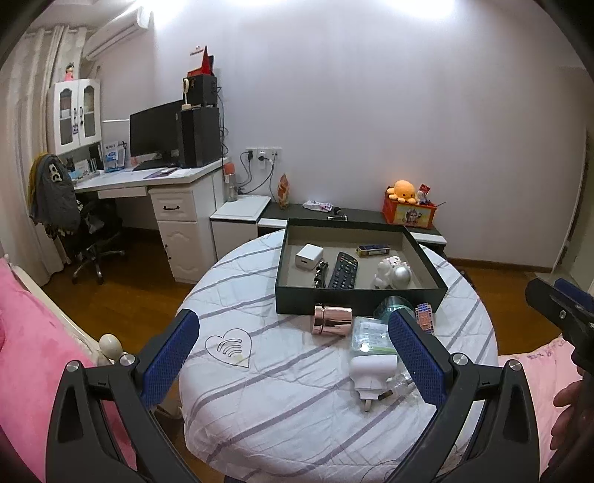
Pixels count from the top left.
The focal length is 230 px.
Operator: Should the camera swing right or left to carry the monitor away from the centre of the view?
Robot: right
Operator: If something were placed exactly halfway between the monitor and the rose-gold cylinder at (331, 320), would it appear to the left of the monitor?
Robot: no
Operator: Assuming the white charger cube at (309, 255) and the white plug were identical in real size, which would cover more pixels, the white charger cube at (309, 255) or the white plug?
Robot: the white plug
